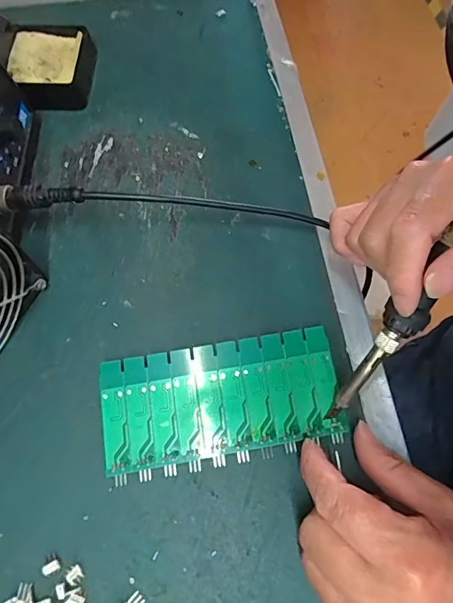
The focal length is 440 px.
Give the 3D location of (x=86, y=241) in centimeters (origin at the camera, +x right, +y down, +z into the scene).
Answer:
(-9.9, -4.3, 31.6)

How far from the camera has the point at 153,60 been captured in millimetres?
379

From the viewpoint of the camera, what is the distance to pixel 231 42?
1.275 ft

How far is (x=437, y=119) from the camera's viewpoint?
610 mm

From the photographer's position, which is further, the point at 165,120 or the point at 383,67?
the point at 383,67

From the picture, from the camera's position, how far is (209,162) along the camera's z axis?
0.338m

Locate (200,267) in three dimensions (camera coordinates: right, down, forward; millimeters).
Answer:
(-18, -24, 310)

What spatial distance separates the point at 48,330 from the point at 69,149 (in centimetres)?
14.8

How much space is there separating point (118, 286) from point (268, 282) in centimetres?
10.2

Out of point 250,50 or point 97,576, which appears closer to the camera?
point 97,576

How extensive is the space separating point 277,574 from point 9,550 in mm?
143

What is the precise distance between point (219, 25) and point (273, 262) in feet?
0.808

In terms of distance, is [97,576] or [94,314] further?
[94,314]

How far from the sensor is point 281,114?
353 mm

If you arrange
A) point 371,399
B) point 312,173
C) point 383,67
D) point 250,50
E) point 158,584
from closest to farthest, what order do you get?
point 158,584 → point 371,399 → point 312,173 → point 250,50 → point 383,67

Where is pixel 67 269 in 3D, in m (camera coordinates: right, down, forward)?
(-0.109, -0.022, 0.309)

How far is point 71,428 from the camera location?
276 mm

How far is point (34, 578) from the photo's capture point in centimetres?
24.5

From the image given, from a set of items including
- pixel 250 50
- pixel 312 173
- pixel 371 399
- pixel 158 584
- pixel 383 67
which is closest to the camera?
pixel 158 584

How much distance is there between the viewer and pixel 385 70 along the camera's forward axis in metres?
1.374

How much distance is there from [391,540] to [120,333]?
189mm

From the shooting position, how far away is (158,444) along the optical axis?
26.3 cm

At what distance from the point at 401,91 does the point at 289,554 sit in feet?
4.919
